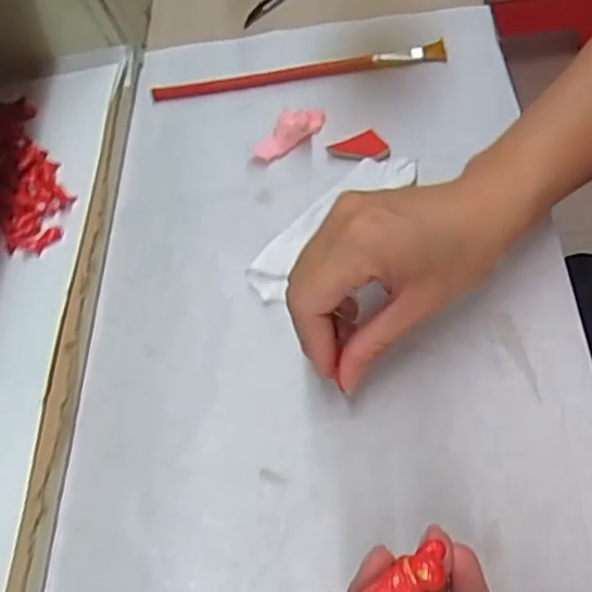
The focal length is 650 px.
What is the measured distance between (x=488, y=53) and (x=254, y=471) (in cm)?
29.0

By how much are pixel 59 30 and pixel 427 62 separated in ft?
0.789

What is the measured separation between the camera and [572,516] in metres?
0.254

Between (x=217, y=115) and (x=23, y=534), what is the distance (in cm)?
26.5

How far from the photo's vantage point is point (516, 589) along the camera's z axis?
24.8 centimetres

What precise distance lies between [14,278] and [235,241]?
0.117 meters

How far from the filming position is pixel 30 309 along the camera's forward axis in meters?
0.356

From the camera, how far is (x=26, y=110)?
1.426 feet

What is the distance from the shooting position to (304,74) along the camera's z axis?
42.7 centimetres

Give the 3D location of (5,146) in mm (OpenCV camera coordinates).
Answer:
(-170, -90, 416)

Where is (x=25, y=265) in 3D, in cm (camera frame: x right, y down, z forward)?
(-14.2, -1.6, 37.2)

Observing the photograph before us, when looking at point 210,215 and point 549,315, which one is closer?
point 549,315

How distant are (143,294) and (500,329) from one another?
0.191 metres

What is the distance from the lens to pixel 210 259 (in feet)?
1.199

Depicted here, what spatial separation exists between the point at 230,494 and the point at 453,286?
13.6 centimetres

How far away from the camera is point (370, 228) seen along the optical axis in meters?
0.257

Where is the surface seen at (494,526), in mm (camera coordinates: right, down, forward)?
(84, 96, 261)

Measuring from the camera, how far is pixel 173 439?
0.321 meters

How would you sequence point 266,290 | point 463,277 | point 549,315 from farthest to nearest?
point 266,290, point 549,315, point 463,277

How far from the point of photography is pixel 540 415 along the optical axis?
0.913ft

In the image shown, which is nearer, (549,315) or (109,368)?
(549,315)

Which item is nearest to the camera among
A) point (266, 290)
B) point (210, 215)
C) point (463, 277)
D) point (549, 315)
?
point (463, 277)

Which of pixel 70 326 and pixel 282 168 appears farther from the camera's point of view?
pixel 282 168
